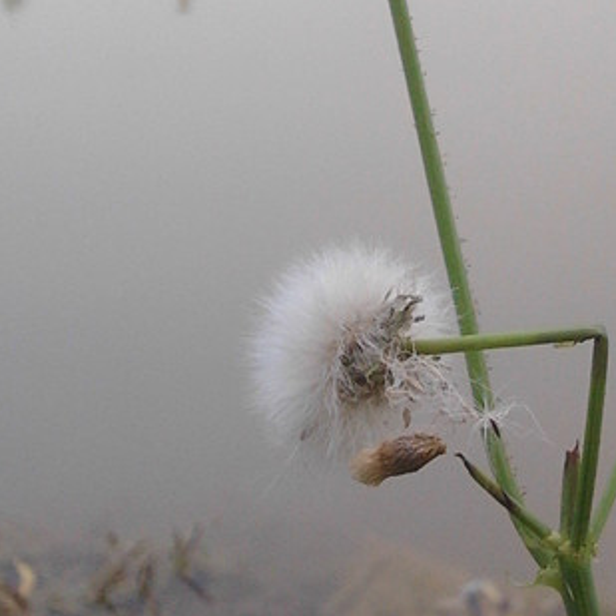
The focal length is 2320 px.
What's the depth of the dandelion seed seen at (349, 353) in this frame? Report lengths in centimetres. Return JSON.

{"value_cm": 30.8}

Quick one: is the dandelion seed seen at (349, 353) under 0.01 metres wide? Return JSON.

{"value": false}

